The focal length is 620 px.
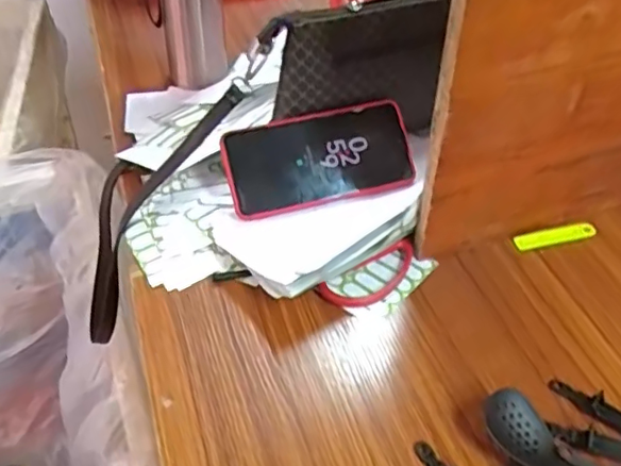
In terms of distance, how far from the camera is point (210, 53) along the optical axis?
705mm

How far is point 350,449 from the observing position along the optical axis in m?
0.406

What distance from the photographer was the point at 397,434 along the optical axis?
0.412 m

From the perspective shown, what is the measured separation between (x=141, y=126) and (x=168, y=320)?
26.4 centimetres

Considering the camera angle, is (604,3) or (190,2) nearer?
(604,3)

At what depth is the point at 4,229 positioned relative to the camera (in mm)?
913

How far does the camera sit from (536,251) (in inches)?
21.31

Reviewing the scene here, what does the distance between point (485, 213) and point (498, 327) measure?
3.83 inches

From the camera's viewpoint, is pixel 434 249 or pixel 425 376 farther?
pixel 434 249

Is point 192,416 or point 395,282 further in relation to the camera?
point 395,282

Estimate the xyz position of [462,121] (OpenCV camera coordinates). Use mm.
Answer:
(109, -80, 443)

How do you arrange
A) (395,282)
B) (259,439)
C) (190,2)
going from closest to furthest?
1. (259,439)
2. (395,282)
3. (190,2)

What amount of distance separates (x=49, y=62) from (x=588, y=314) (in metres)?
1.142

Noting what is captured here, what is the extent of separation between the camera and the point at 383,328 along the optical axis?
0.476 m

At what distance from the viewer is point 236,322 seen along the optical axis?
0.477 m

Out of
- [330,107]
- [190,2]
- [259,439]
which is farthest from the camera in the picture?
[190,2]

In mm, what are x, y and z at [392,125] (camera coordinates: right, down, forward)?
(74, -97, 556)

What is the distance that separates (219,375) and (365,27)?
1.044 feet

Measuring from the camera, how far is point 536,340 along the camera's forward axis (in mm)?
475

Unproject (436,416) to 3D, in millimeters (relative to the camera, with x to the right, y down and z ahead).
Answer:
(87, 126, 423)

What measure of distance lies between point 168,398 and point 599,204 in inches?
16.15

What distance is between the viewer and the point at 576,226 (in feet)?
1.818

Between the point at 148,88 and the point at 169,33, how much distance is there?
68 millimetres
